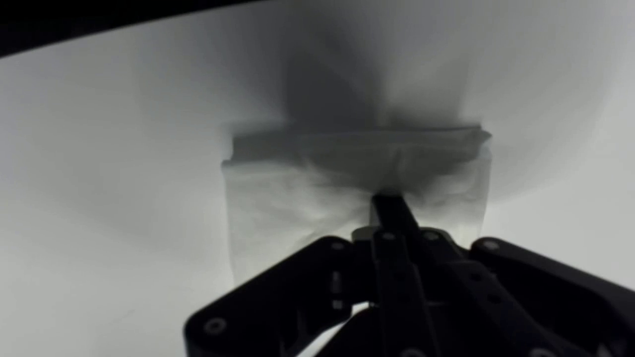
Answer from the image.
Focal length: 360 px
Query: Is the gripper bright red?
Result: No, the gripper is black.
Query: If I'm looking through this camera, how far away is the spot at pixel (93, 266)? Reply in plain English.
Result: The camera is separated from the spot at pixel (93, 266) by 182 mm.
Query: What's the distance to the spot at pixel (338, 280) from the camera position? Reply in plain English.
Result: In camera coordinates, the spot at pixel (338, 280) has a depth of 120 mm.
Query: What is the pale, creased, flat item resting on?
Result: a white surface
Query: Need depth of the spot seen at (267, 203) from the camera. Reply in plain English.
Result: In this image, the depth of the spot seen at (267, 203) is roughly 168 mm.
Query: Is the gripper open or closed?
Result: The gripper looks closed, with its fingers close together.
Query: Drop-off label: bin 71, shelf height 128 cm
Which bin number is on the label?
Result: The label says bin 71.
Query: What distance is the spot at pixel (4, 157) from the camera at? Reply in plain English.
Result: The spot at pixel (4, 157) appears at a camera distance of 156 mm.
